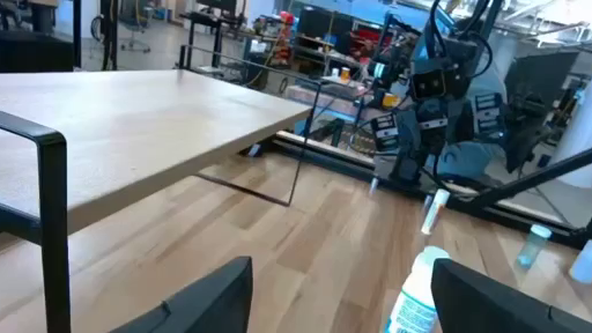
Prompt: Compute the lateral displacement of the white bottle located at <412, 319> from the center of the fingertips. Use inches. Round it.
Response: right by 3 inches

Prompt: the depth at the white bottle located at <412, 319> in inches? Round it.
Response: 13 inches

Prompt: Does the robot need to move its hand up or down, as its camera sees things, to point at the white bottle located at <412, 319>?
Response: down

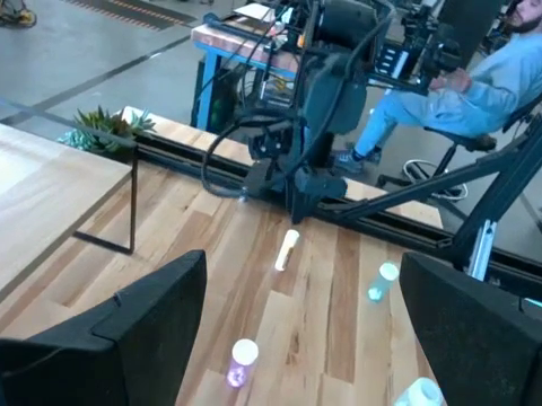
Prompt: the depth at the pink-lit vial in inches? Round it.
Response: 15 inches

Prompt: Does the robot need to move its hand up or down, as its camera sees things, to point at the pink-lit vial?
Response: down

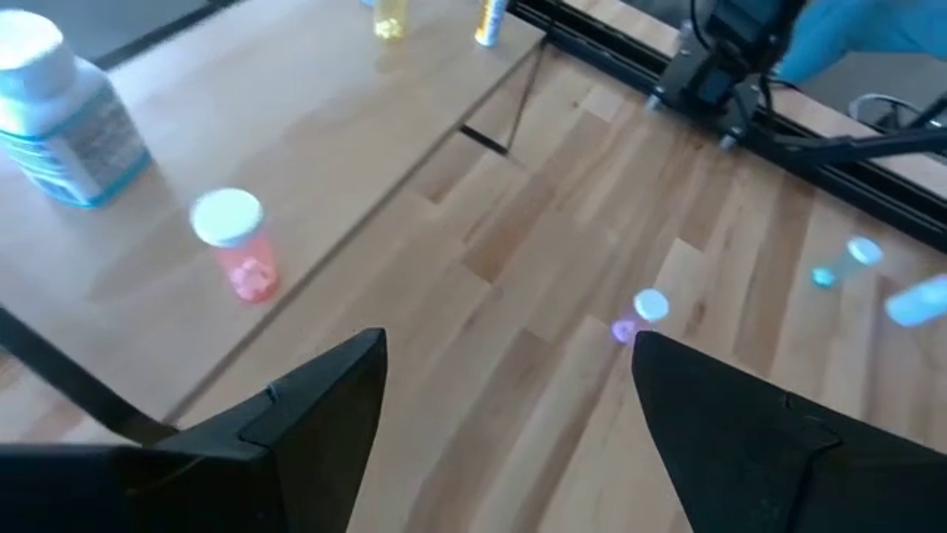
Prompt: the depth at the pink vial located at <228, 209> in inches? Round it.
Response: 8 inches

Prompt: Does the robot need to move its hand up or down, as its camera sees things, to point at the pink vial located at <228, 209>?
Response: up

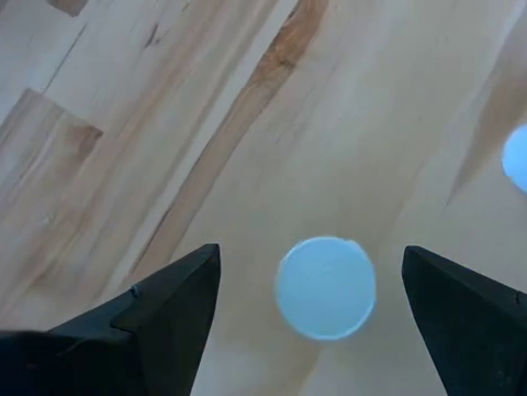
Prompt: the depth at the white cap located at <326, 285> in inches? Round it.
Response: 4 inches

